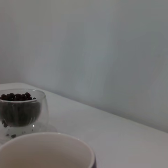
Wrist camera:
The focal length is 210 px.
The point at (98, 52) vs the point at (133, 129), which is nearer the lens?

The point at (133, 129).

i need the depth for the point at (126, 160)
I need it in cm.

34.5 centimeters.

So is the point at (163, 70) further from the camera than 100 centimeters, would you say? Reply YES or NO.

NO.

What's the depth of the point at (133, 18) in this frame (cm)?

44.4 centimeters.

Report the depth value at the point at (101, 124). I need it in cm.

46.8 centimeters.

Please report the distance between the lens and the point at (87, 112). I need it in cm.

52.6 centimeters.

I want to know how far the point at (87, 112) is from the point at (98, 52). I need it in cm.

15.1 centimeters.

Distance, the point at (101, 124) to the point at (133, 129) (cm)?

7.0 centimeters.

